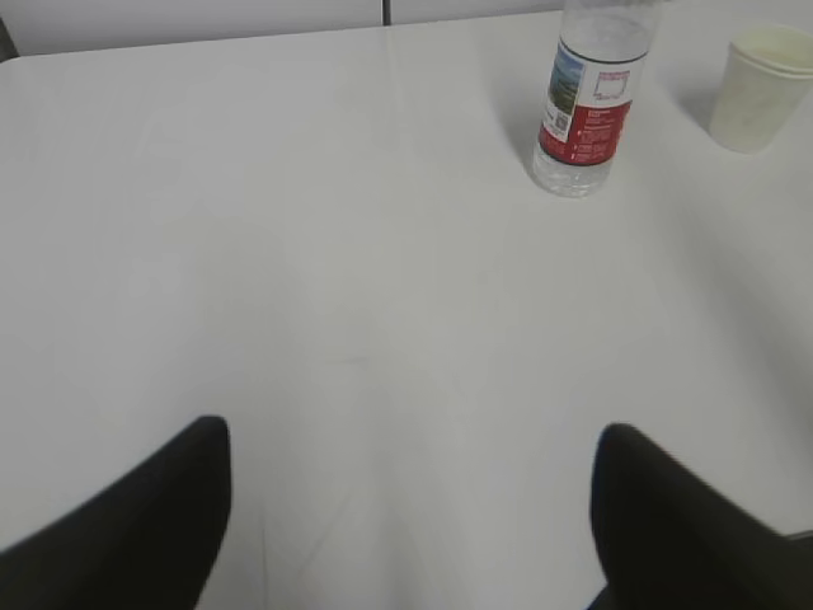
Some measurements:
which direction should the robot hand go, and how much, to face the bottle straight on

Shift 4.7 inches right and 1.7 inches up.

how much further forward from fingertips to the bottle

Around 14.0 inches forward.

